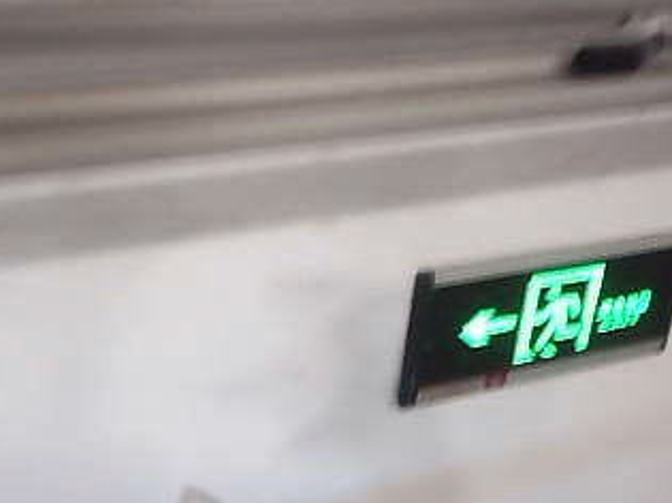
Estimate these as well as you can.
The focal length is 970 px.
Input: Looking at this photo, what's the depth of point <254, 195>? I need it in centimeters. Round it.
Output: approximately 49 cm
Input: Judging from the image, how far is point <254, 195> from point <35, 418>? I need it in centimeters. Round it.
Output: approximately 16 cm
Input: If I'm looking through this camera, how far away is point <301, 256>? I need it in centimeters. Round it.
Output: approximately 53 cm
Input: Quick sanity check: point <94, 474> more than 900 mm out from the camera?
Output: no
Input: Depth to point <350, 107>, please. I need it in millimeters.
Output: approximately 414 mm
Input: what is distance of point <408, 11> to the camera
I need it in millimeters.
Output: approximately 450 mm
